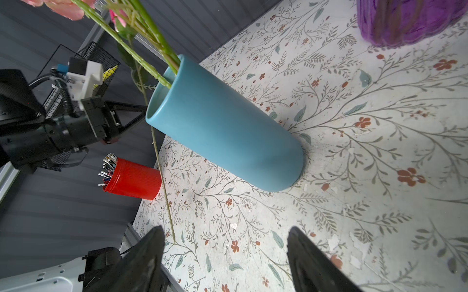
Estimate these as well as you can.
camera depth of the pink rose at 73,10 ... 18.4 cm.
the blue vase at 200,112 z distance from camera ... 14.5 cm.
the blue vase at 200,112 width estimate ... 7.6 cm.
